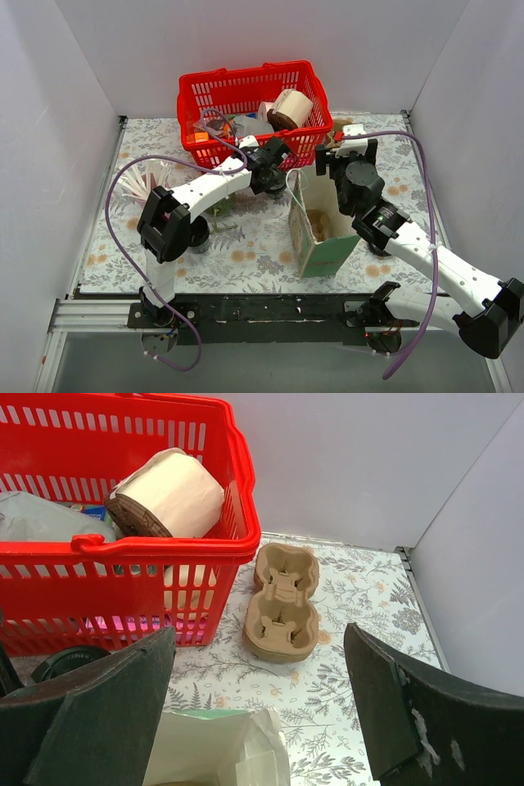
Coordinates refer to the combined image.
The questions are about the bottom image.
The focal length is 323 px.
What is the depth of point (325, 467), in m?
0.581
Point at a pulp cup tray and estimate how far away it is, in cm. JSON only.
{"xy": [282, 602], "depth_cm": 49.1}
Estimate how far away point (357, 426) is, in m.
0.525
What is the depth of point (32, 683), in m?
0.318
